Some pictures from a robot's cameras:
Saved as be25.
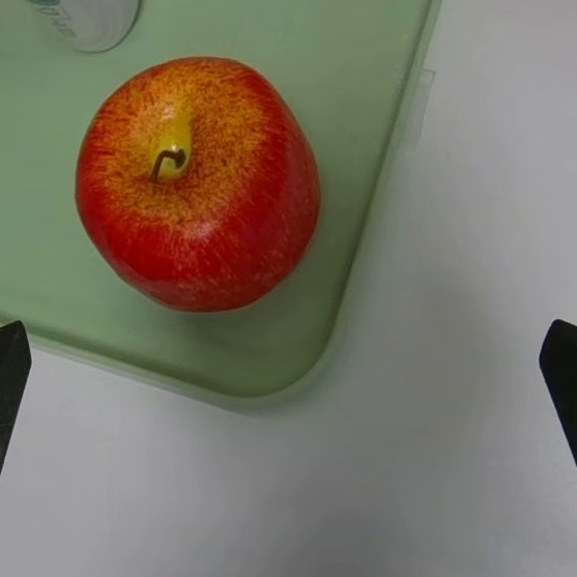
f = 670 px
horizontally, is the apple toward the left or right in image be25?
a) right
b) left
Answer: b
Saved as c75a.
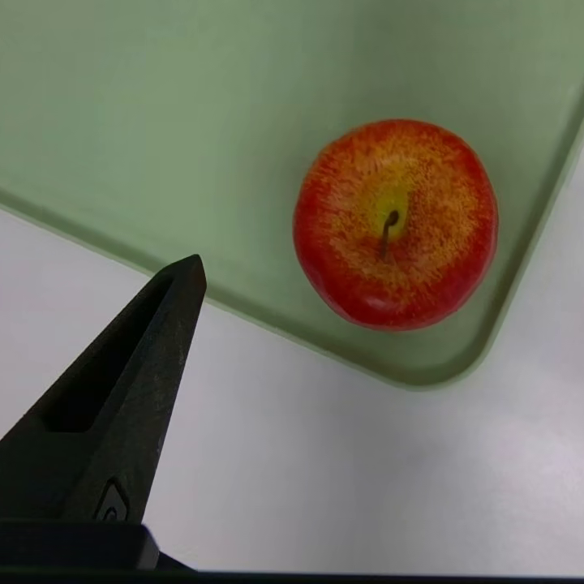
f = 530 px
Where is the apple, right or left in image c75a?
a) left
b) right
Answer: b
